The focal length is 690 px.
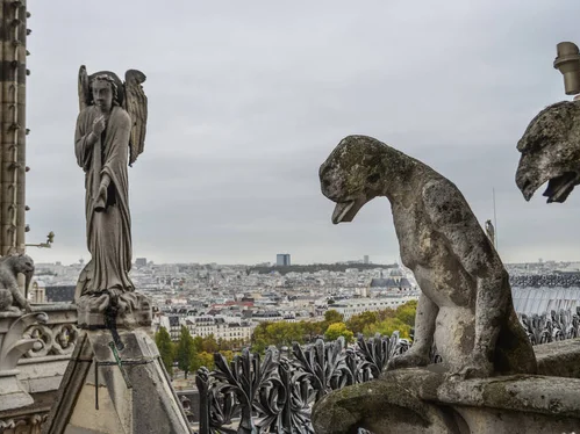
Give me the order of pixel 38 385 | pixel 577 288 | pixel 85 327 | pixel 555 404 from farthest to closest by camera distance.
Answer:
pixel 577 288
pixel 38 385
pixel 85 327
pixel 555 404

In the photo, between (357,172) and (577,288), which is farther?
(577,288)

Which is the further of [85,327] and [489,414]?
[85,327]

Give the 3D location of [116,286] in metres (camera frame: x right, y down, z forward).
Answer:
(-1.54, 0.61, 6.12)

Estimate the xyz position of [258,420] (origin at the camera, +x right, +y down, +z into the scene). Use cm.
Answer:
(-25, 160, 541)

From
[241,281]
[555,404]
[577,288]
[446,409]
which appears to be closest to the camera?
[555,404]

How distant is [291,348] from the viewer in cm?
590

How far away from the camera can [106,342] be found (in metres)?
5.94

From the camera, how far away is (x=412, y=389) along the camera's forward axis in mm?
2772

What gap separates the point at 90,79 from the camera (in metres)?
6.43

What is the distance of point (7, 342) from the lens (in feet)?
24.6

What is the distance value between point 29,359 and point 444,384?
6663 mm

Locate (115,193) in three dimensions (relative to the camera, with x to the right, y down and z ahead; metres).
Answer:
(-1.57, -0.21, 6.20)

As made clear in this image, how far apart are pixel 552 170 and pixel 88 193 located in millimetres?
4905

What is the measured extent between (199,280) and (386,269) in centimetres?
2135

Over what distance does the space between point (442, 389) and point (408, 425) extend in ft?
0.81

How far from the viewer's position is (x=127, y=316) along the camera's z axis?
19.8ft

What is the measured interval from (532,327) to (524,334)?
278 inches

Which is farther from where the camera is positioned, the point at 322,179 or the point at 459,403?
the point at 322,179

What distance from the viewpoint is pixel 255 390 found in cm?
512

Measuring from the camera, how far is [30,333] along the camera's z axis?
8.19m

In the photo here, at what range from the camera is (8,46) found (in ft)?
37.5

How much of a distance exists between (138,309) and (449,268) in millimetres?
3837
